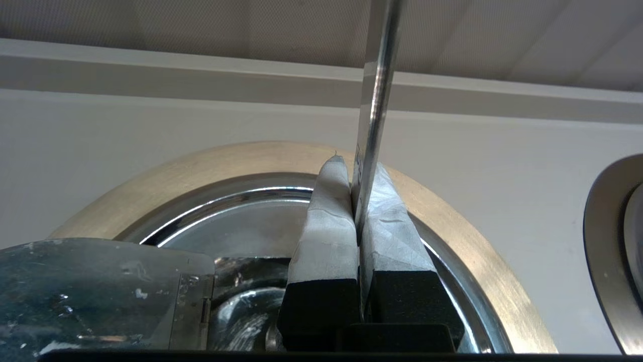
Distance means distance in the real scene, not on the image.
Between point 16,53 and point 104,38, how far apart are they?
53mm

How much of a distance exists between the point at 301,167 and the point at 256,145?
0.037m

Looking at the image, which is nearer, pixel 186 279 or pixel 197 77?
pixel 186 279

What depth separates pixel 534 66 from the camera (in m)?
0.288

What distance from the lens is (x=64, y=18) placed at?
8.61 inches

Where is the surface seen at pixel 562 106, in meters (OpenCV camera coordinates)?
(0.229, -0.075, 0.308)

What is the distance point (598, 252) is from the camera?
238 millimetres

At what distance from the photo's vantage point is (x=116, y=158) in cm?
21.9

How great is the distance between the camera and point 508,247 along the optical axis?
0.233m

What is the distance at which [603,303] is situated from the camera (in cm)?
21.5

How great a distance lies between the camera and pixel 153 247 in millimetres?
168

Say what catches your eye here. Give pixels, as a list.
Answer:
- thin ladle rod (375, 100)

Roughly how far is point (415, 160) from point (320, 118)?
0.086 meters

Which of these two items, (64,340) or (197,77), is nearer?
(64,340)

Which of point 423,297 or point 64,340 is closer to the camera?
point 423,297

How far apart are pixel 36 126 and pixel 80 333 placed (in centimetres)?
16.2

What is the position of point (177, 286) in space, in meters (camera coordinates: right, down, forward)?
(-0.074, 0.052, 0.165)

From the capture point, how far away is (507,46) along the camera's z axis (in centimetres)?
26.5
